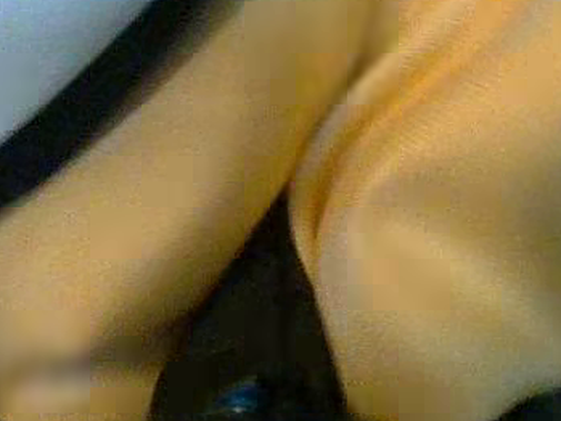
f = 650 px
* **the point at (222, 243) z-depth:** 67 mm
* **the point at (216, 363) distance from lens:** 62 mm
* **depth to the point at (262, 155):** 65 mm
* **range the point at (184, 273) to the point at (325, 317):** 15 mm
